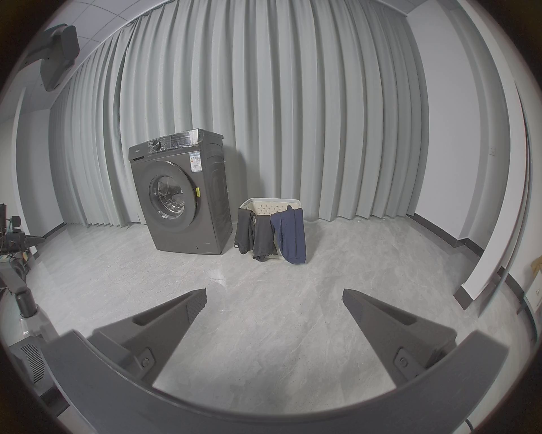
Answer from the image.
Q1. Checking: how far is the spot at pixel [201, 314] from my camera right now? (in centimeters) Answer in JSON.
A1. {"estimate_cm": 59}

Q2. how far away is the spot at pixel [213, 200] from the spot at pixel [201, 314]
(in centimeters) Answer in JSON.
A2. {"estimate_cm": 66}

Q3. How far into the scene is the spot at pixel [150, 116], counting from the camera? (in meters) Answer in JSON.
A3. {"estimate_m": 1.02}

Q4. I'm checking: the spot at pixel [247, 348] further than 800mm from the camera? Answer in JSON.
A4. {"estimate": false}

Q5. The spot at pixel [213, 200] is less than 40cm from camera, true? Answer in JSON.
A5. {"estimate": false}

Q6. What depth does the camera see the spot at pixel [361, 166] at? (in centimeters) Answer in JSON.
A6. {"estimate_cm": 125}

